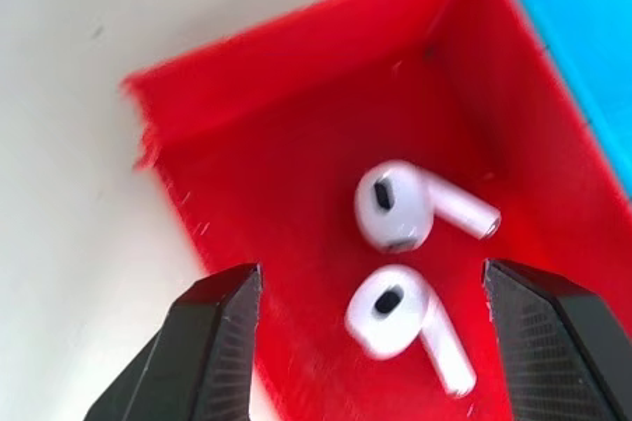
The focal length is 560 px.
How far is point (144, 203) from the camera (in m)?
0.129
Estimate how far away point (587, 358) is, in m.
0.067
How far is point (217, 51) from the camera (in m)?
0.097
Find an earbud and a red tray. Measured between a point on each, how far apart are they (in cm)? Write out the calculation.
Earbud: at (393, 308), depth ≈ 12.0 cm
Red tray: at (421, 67), depth ≈ 14.0 cm
Difference across the image ≈ 5.9 cm
Depth difference = 14.0 - 12.0 = 2.0 cm
Total distance = √(difference across the image² + depth difference²) = √(5.9² + 2.0²) = 6.2 cm
